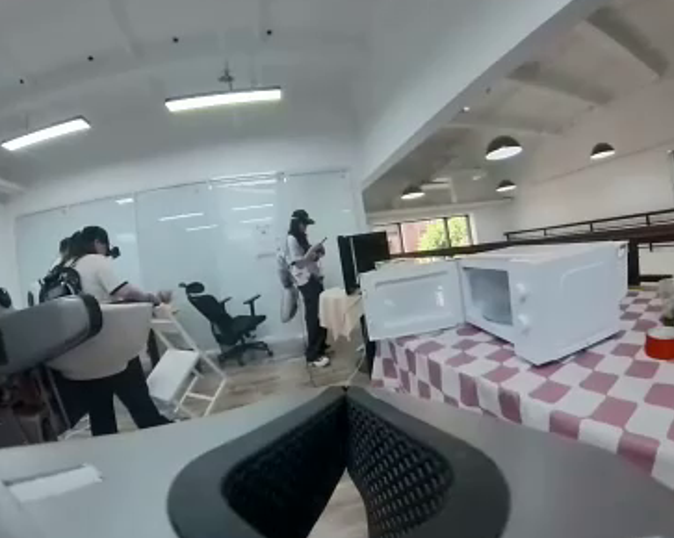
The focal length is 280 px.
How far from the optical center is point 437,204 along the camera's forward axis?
6.554 meters

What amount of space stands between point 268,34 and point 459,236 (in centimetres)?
610.0

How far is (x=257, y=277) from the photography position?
3.865m

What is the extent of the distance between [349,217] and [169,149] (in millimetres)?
2863

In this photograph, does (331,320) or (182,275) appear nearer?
(331,320)

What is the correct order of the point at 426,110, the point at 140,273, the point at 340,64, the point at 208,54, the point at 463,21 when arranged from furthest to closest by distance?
the point at 140,273, the point at 340,64, the point at 208,54, the point at 426,110, the point at 463,21

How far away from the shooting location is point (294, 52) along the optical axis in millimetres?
2809

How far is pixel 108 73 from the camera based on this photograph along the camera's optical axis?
2.450 metres

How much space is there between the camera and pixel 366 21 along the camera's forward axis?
2.636 meters

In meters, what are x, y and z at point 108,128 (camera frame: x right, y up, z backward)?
(-3.478, 2.042, -3.298)

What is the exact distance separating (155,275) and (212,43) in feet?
10.060

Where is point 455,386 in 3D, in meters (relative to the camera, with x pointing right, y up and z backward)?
(0.309, -0.315, -0.684)

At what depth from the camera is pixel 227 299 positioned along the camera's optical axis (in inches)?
141.11

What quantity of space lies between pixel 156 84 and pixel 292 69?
6.004 ft

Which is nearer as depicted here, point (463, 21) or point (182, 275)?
point (463, 21)

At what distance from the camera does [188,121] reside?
3.574 meters

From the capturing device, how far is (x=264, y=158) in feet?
12.650

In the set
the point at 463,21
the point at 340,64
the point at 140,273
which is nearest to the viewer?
the point at 463,21

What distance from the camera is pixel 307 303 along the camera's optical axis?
3.132 m

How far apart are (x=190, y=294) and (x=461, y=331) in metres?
2.787

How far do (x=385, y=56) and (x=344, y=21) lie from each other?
2.260 ft

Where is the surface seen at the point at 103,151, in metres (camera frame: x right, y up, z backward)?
(-3.525, 1.693, -3.323)

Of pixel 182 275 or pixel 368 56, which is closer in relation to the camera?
pixel 368 56
